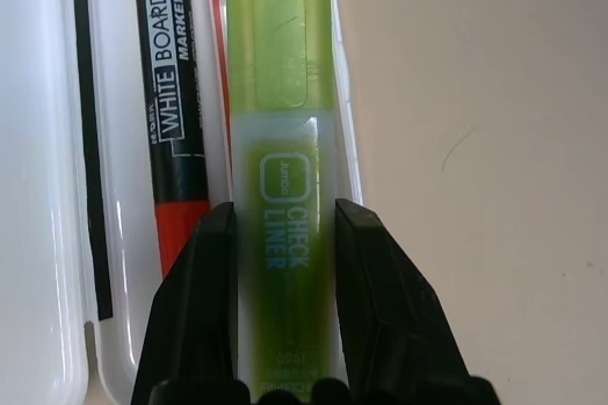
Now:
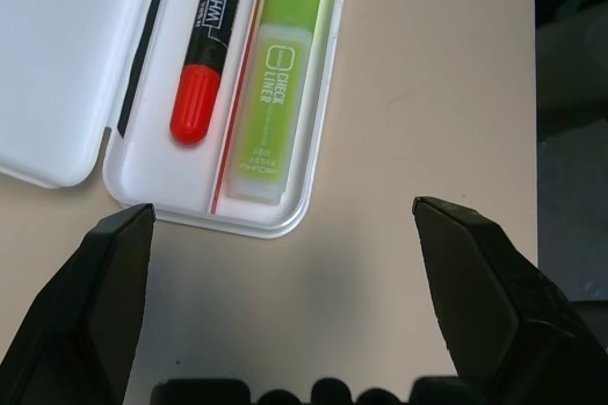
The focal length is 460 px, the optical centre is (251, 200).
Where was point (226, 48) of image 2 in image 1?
[203, 157]
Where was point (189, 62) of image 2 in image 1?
[160, 198]
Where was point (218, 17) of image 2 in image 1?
[178, 122]
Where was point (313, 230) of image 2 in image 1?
hidden
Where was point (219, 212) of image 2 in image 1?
hidden
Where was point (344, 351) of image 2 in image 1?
out of view
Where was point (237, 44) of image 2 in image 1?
[214, 140]
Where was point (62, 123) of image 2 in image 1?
[23, 355]
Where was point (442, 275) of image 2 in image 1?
on the gripper
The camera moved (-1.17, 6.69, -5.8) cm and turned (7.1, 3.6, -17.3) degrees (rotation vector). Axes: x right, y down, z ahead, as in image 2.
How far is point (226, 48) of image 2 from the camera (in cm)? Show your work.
Match in image 1: (203, 157)
Lens distortion: small
With the camera's turn undone = (203, 157) rotated by (-7.1, -3.6, 17.3) degrees = (181, 196)
Shift in y = 196 - 48 = 148 px
Pixels from centre = 196 - 200 = -4 px
Depth = (focal length * move down - pixels from centre * move ahead) / shift = (460 * 6.69 - (-4) * (-5.8)) / 148 = (3077.4 - 23.2) / 148 = 3054.2 / 148 = 20.6 cm
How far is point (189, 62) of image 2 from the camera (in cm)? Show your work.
Match in image 1: (160, 198)
Lens distortion: small
With the camera's turn undone = (160, 198) rotated by (-7.1, -3.6, 17.3) degrees = (126, 223)
Shift in y = 223 - 62 = 161 px
Pixels from centre = 223 - 200 = 23 px
Depth = (focal length * move down - pixels from centre * move ahead) / shift = (460 * 6.69 - 23 * (-5.8)) / 161 = (3077.4 - (-133.4)) / 161 = 3210.8 / 161 = 19.9 cm
